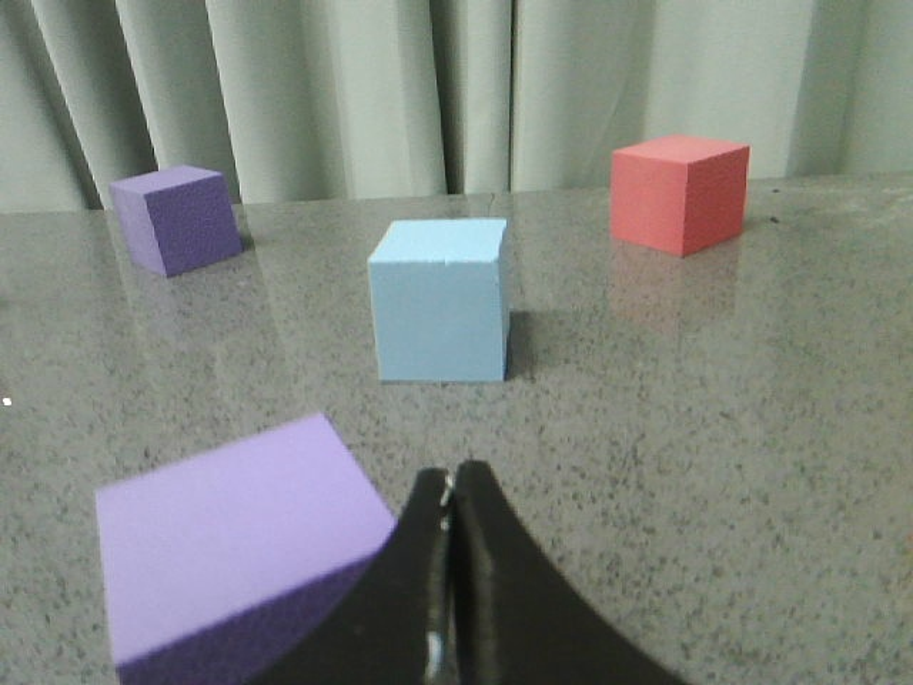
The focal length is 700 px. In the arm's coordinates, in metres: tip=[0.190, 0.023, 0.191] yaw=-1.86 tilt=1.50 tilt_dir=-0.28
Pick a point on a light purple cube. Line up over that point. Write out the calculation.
Light purple cube: at (228, 543)
Where the gripper would land: below the image
Offset right in the image ≈ -0.057 m
Offset up in the image ≈ 0.032 m
Image right, in the arm's axes = (cos(yaw), sin(yaw)) = (cos(-1.86), sin(-1.86)) = (-0.285, -0.958)
Image up, in the arm's axes = (-sin(yaw), cos(yaw)) = (0.958, -0.285)
Move = offset right · image right + offset up · image up = -0.057 · (-0.285, -0.958) + 0.032 · (0.958, -0.285) = (0.047, 0.045) m
Target = tip + move = (0.190, 0.023) + (0.047, 0.045) = (0.237, 0.068) m
Length of the move = √(0.047² + 0.045²) = 0.065 m
Lined up before the move (within 0.02 m)? 0.065 ≥ 0.02, so no
